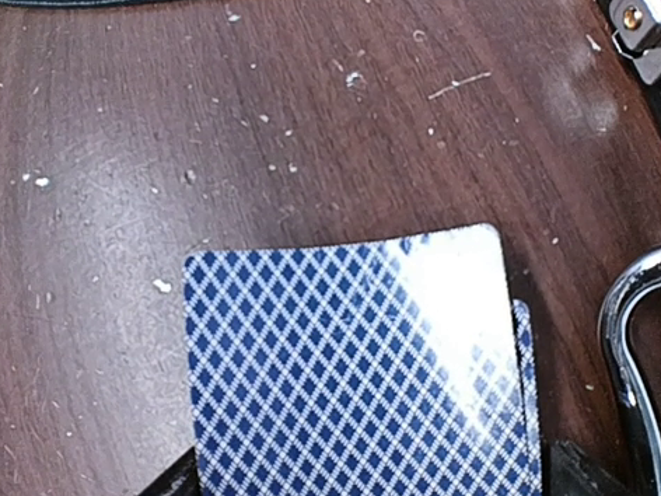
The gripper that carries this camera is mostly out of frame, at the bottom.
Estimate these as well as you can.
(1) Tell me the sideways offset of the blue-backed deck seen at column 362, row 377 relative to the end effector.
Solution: 4mm left, approximately.
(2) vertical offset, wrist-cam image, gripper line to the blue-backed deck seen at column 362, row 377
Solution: That's 31mm up, gripper frame.
